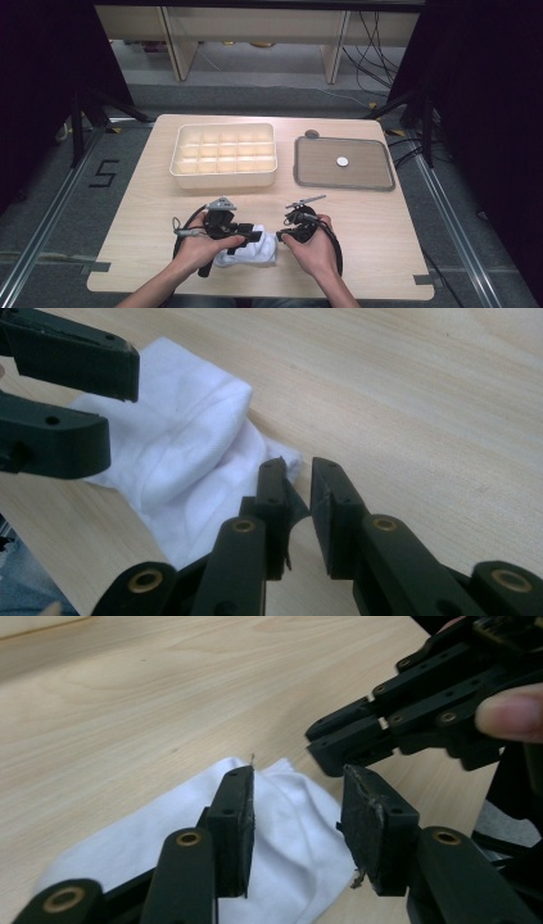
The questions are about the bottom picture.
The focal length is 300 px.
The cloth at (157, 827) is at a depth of 137 millimetres.
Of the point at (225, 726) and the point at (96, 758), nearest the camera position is the point at (96, 758).
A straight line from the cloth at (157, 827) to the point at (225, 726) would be 88 millimetres long.
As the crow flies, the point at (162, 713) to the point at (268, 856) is 109 millimetres.
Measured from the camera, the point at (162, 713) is 186 millimetres away.
